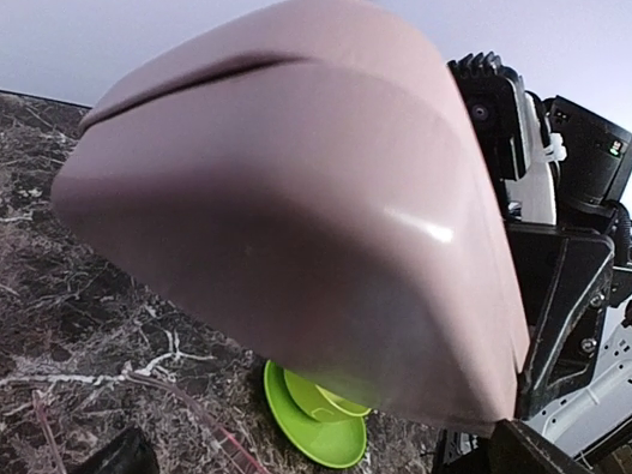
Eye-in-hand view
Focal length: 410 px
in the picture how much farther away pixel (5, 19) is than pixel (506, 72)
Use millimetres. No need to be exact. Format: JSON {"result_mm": 181}
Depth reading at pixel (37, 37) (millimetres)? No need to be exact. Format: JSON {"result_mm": 380}
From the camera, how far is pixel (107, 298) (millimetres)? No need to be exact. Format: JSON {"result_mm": 329}
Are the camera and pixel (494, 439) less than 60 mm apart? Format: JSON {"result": false}
